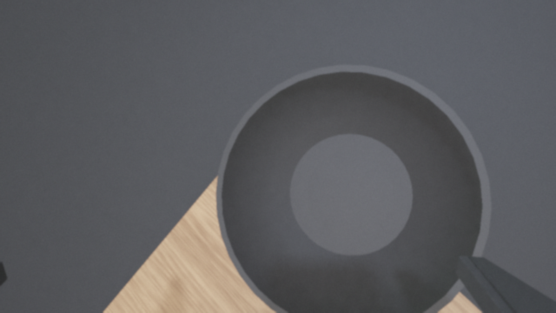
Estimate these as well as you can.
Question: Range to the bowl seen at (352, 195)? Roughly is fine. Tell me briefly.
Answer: About 192 mm from the camera.

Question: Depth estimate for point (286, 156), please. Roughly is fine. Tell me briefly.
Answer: Maybe 199 mm.

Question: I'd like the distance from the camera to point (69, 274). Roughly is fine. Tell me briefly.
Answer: Maybe 250 mm.

